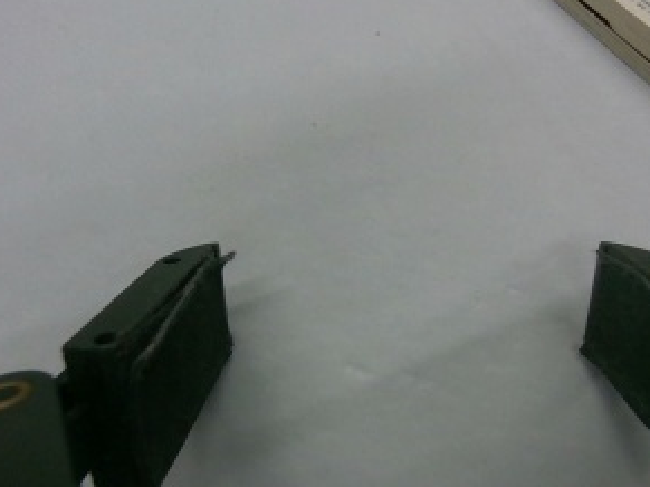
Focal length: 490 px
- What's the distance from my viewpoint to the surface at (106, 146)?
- 12.4 centimetres
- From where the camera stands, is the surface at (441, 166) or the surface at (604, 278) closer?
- the surface at (604, 278)
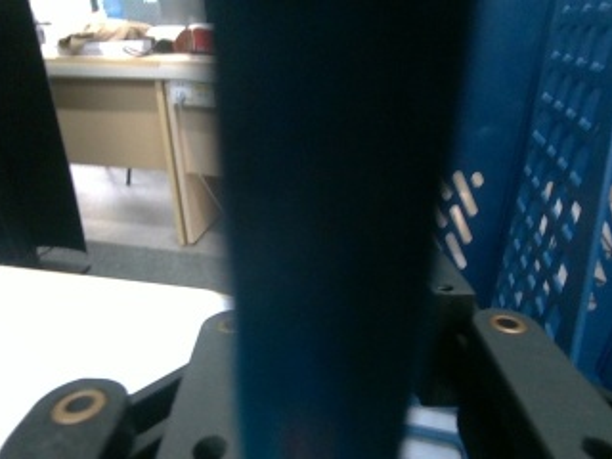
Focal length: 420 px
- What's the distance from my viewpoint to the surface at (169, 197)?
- 215.5 centimetres
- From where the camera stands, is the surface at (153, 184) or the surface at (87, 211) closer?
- the surface at (87, 211)
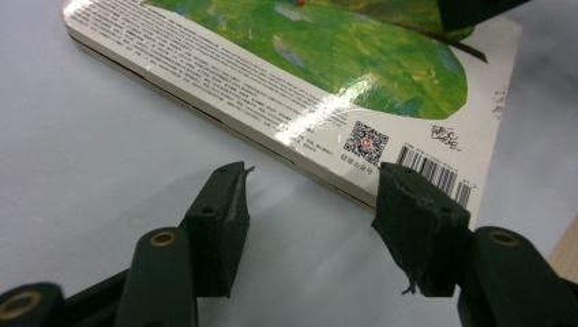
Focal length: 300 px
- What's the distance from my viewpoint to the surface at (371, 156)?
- 9.9 centimetres
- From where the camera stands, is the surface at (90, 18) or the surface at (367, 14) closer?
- the surface at (90, 18)
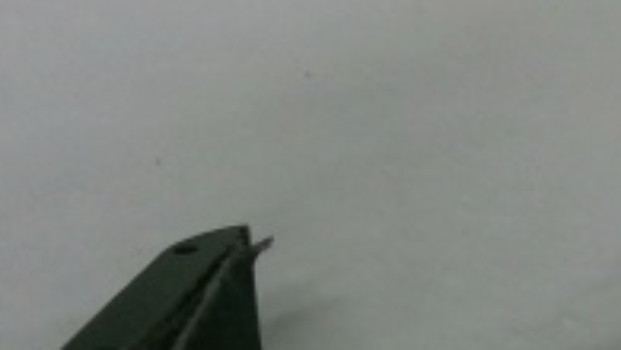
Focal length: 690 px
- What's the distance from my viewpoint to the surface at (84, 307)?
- 11.3 centimetres
